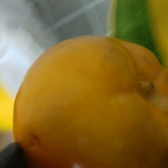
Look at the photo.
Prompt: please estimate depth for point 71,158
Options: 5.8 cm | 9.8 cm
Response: 9.8 cm

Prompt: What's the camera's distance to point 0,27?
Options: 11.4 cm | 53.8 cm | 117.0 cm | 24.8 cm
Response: 24.8 cm

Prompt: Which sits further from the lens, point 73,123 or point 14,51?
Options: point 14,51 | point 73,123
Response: point 14,51

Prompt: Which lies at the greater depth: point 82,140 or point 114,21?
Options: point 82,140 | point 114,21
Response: point 114,21

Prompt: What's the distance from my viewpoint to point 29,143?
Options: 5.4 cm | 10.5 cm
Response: 10.5 cm

